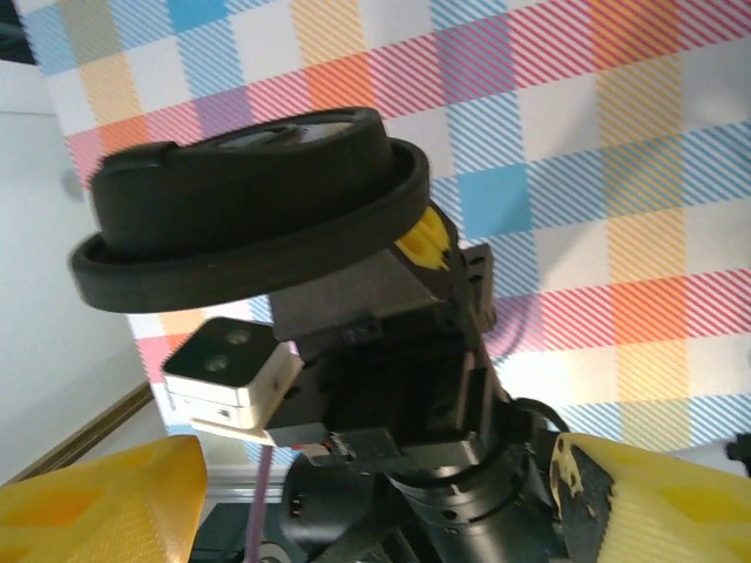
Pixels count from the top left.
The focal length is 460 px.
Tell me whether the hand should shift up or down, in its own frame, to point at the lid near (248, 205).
Up
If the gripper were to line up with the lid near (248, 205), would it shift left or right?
Left
